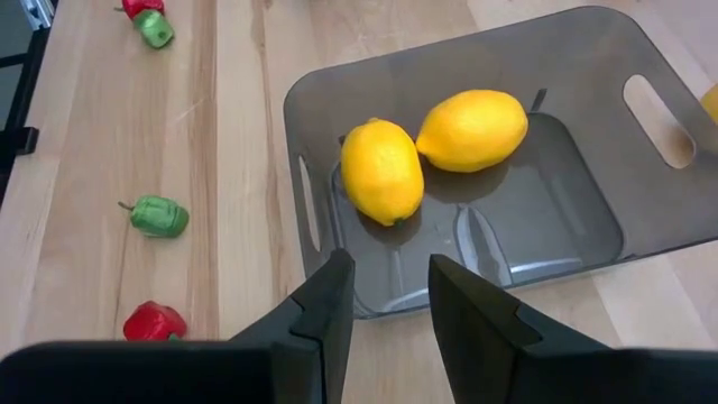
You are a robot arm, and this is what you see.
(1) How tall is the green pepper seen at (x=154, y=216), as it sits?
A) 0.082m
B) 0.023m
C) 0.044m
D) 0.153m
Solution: B)
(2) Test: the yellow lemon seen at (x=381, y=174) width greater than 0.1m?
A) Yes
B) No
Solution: B)
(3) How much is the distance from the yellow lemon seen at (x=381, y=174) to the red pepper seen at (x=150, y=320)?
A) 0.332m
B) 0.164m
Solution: B)
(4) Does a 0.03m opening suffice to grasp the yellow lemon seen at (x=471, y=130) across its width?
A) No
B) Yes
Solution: A)
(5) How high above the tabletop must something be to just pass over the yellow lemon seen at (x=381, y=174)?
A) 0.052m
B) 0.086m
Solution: A)
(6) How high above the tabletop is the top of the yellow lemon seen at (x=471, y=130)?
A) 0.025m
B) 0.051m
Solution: B)
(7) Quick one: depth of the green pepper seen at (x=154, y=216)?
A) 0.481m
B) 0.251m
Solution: B)
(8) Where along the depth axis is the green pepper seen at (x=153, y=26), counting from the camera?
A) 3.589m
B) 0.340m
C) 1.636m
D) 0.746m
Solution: B)
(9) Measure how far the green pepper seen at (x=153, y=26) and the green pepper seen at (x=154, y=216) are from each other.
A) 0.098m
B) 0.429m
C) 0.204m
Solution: C)
